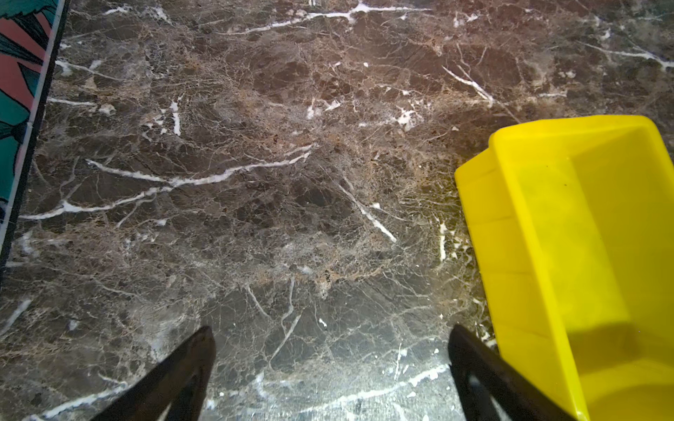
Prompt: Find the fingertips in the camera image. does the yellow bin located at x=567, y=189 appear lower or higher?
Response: The yellow bin located at x=567, y=189 is higher in the camera image.

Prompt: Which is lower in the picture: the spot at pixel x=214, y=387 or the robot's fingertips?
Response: The spot at pixel x=214, y=387 is lower in the picture.

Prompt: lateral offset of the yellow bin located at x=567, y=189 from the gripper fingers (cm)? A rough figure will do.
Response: That's 29 cm right.

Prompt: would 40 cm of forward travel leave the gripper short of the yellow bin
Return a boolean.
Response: False

